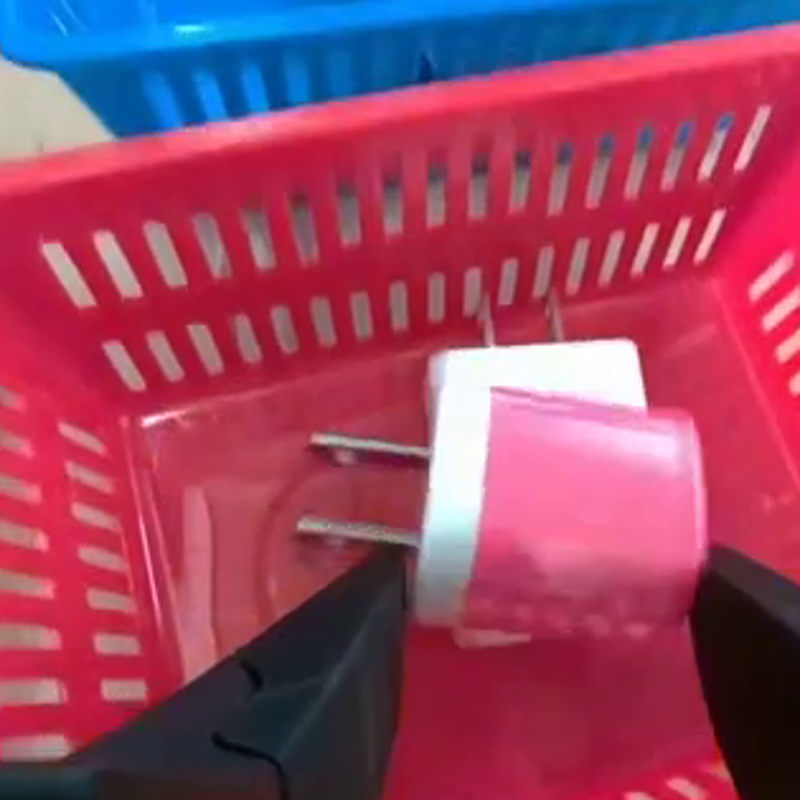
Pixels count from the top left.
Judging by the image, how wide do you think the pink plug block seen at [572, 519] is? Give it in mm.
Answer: I'd estimate 36 mm.
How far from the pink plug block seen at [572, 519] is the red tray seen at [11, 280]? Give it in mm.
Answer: It's about 86 mm.
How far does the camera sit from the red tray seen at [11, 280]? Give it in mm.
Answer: Depth: 117 mm.
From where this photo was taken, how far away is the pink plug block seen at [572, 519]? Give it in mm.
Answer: It's roughly 105 mm from the lens.
